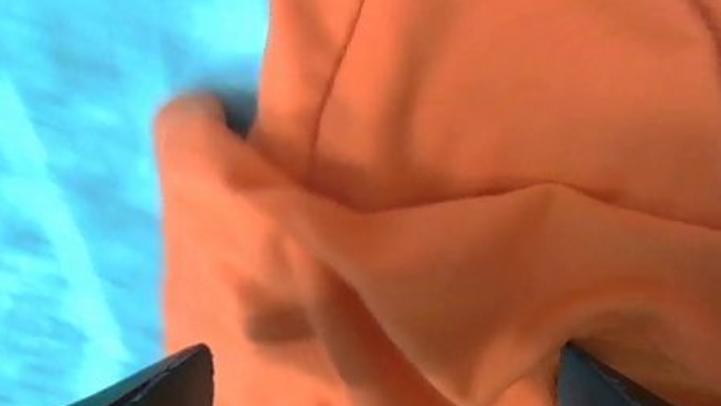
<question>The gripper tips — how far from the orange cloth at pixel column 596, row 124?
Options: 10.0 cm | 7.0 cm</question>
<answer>7.0 cm</answer>
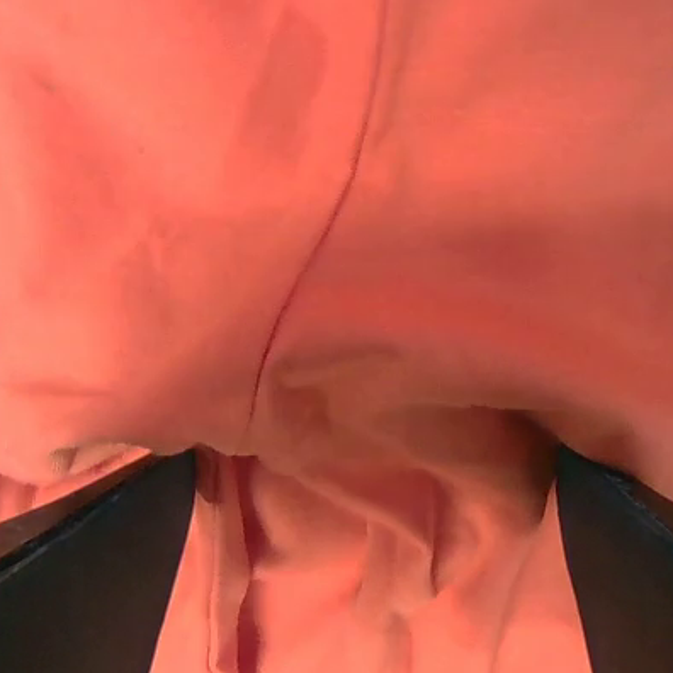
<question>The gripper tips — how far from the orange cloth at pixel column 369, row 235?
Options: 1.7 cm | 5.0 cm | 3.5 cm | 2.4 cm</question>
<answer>5.0 cm</answer>
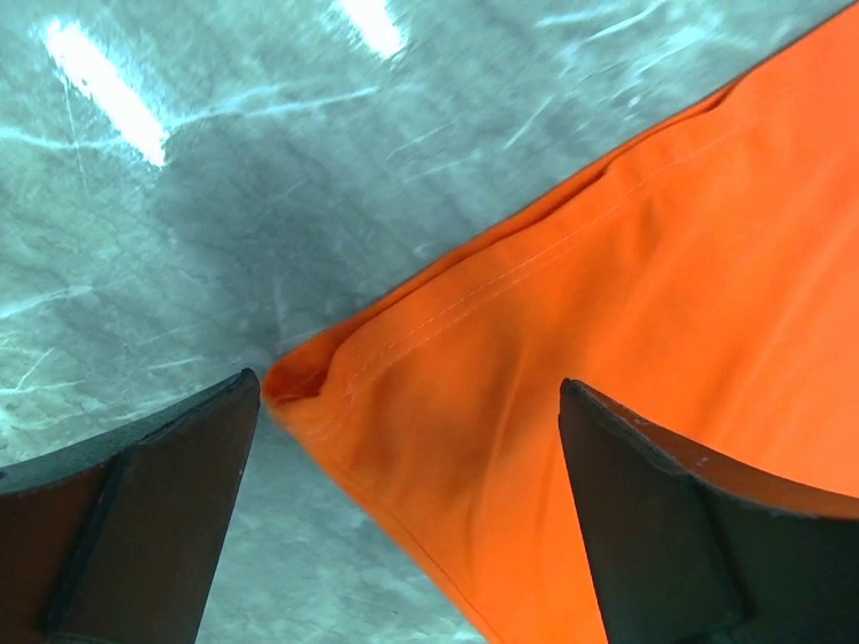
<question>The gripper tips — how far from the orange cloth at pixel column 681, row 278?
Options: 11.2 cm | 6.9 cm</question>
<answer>11.2 cm</answer>
